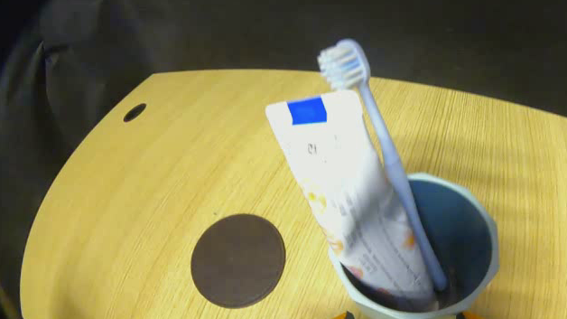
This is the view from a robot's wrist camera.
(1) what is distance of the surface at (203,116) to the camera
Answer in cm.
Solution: I'd say 48.8 cm.
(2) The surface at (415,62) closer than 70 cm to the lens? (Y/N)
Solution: Y.
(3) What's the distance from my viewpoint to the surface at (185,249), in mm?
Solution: Roughly 318 mm.
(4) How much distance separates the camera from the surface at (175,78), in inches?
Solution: Roughly 25.8 in from the viewpoint.
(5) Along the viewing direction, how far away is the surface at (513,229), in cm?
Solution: Maybe 19.8 cm.
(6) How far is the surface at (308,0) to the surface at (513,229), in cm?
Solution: About 38.6 cm.
